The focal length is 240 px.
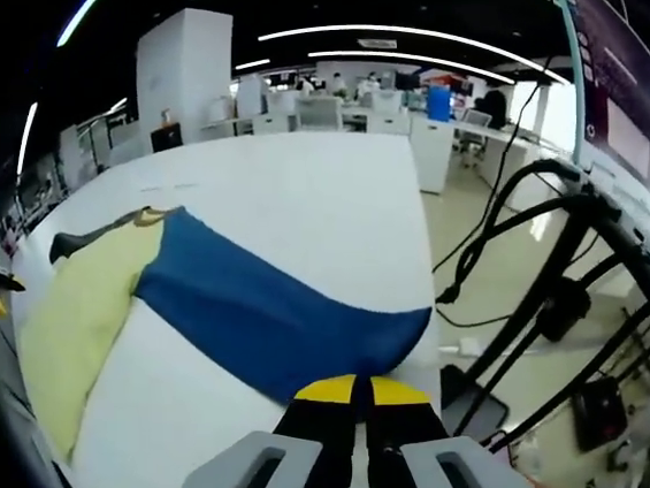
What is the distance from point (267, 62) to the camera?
456.3 centimetres

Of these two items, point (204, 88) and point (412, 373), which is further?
point (204, 88)

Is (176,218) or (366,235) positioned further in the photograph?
(176,218)

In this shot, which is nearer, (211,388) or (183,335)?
(211,388)

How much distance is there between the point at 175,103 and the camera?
230.0 cm

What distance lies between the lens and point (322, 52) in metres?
4.632

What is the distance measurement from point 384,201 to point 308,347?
274mm

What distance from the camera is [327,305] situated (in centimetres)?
18.8

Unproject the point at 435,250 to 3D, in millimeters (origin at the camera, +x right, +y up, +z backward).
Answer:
(716, -36, -1476)

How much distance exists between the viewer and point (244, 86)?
211.2 cm

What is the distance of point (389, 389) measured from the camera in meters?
0.084

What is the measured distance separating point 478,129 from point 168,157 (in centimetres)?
262.4

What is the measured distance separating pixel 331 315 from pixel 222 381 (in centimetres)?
9.4

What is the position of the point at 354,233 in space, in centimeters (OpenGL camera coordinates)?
(3.7, 1.3, -29.8)

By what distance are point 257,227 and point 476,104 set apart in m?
3.897

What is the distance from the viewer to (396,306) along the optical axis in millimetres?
199

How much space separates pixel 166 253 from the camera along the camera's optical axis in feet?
0.906

